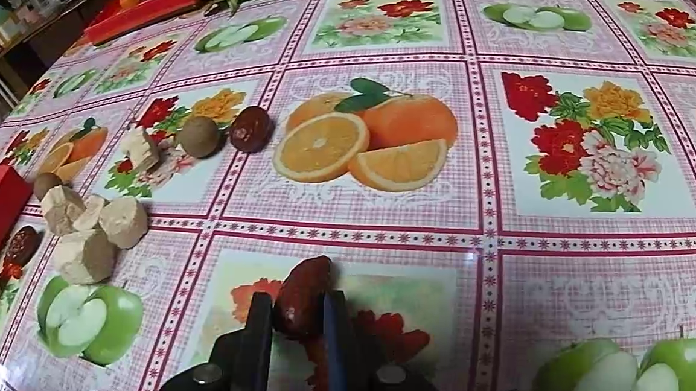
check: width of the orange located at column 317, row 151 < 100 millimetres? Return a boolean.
true

